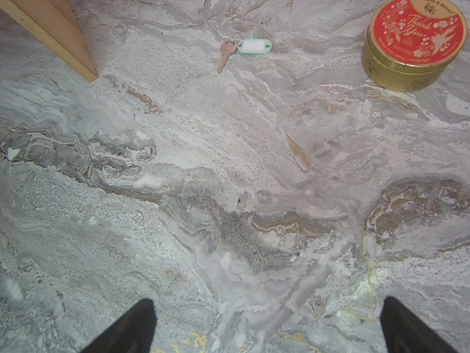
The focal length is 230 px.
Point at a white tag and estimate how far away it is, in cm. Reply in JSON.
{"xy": [247, 47], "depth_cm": 32.3}
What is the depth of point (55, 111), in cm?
34.2
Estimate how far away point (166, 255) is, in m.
0.261
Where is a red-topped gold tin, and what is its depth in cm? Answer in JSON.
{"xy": [415, 38], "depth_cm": 25.1}
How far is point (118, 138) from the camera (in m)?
0.314
